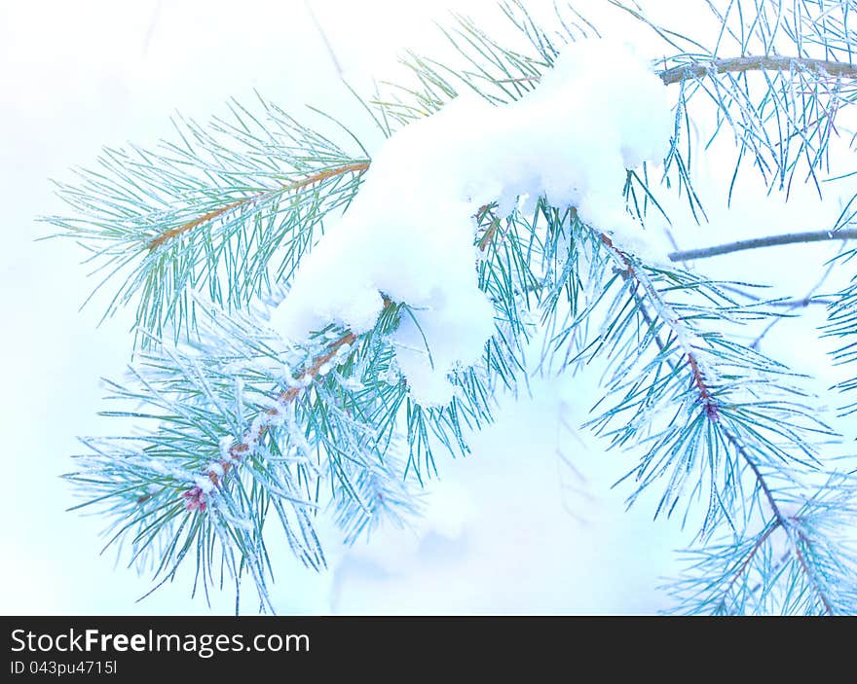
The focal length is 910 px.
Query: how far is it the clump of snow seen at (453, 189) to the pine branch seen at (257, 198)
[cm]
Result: approx. 16.0 centimetres
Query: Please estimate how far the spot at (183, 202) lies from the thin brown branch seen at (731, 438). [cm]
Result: approx. 35.0 centimetres
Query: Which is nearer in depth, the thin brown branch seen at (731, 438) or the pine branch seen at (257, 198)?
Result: the thin brown branch
